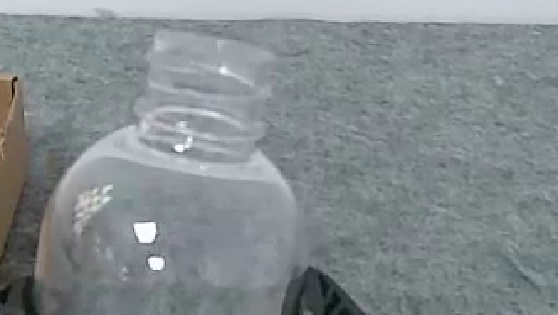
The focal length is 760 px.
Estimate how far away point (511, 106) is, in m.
0.43
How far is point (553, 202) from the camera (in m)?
0.37
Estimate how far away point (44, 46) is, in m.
0.46
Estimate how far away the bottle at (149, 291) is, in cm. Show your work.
Real size ≈ 4.0 cm
Edge pixels: (38, 279), (279, 305)
Apparent size = √((279 − 38)² + (305 − 279)²) = 242 px
Depth = focal length × real size / apparent size = 760 × 4.0 / 242 = 12.6 cm
